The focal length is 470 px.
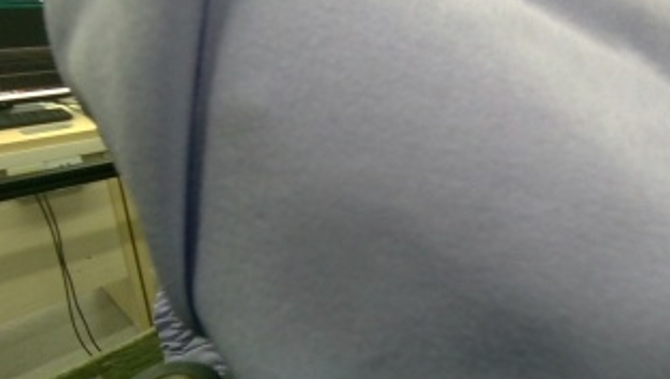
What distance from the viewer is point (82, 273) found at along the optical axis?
1.40 metres

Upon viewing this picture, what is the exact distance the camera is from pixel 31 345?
129.6 cm

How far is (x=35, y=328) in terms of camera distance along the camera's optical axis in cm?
133.2

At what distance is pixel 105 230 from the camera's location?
1.42m

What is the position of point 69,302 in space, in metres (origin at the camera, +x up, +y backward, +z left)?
(-0.329, -1.387, 0.763)

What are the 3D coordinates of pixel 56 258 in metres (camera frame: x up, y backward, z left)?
(-0.191, -1.336, 0.768)

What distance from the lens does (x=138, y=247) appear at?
1.49 meters

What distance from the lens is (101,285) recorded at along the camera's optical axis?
1446 mm

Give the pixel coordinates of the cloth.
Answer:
(450, 198)

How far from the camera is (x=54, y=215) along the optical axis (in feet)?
4.27

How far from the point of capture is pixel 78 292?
55.10 inches
